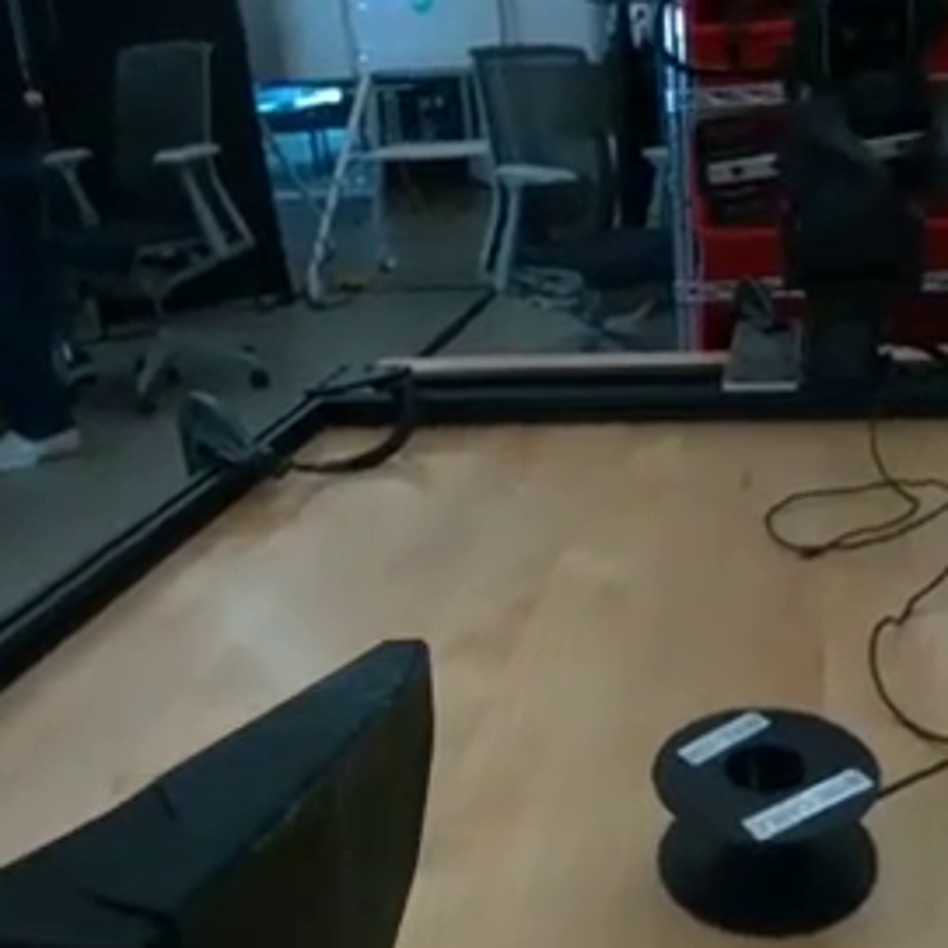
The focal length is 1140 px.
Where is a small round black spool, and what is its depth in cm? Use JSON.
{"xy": [785, 886], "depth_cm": 33.9}
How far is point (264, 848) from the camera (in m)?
0.068
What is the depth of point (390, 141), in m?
5.018
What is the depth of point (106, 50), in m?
3.555
